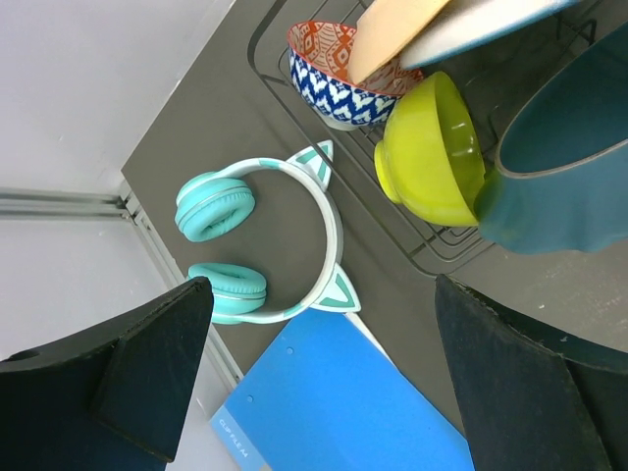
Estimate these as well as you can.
[request] Measured from the camera, is the teal cat-ear headphones at pixel x=238, y=284 farther than the yellow-green bowl at pixel x=432, y=158? Yes or no?
[reply] yes
[request] Checking: how far is the yellow-green bowl at pixel x=432, y=158 from the teal cat-ear headphones at pixel x=238, y=284?
[reply] 0.245 meters
[request] The spot at x=220, y=178 and the spot at x=167, y=442: which one is nearer to the camera?
[reply] the spot at x=167, y=442
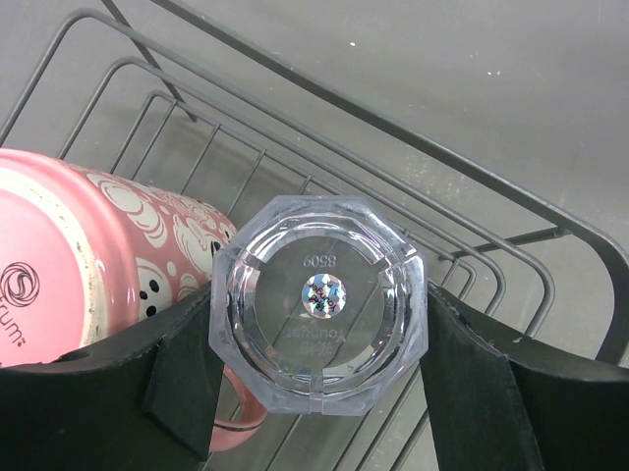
[request] Checking: how far is the spot at x=124, y=338 from the pink floral mug at pixel x=89, y=266?
[reply] 0.022 meters
[request] The spot at x=307, y=323 and the spot at x=571, y=314: which one is nearer to the camera?
[reply] the spot at x=307, y=323
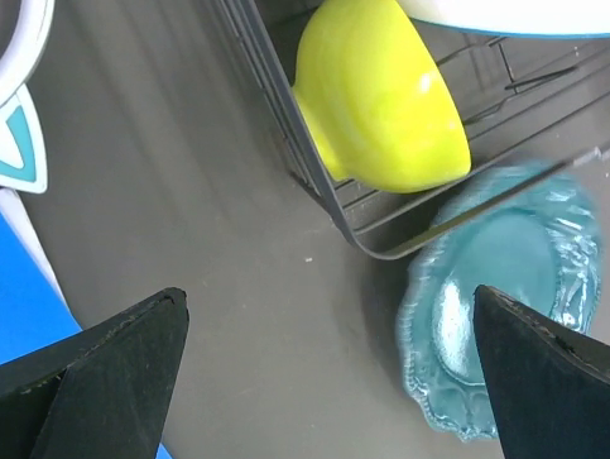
[request] Checking: how far is the yellow-green bowl at pixel x=375, y=97 from the spot at x=550, y=340?
[reply] 0.135 meters
[request] The yellow-green bowl at pixel x=375, y=97 and the spot at x=78, y=387: which one is nearer to the camera?
[reply] the spot at x=78, y=387
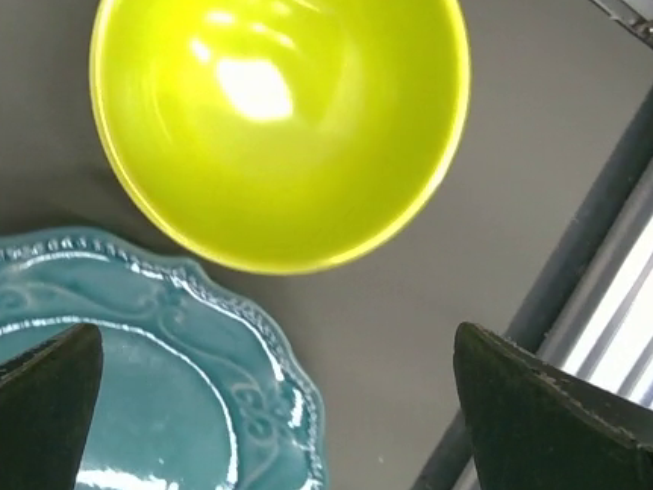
[request] Checking: how far is the teal plate at pixel x=112, y=417 from the yellow-green bowl at pixel x=281, y=69?
[reply] 0.150 meters
[request] The teal plate at pixel x=112, y=417 and the spot at x=562, y=204: which one is nearer to the camera?
[reply] the teal plate at pixel x=112, y=417
